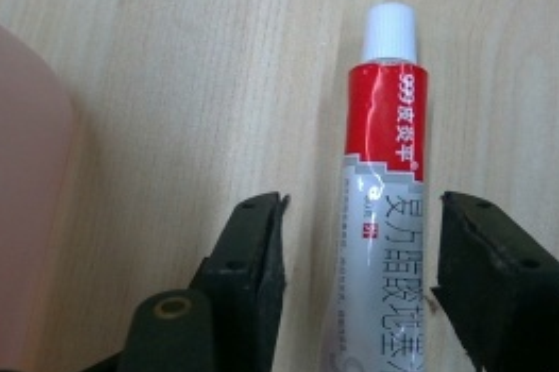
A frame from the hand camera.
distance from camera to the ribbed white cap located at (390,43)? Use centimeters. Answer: 11.8 centimeters
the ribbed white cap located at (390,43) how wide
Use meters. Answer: 0.012 meters
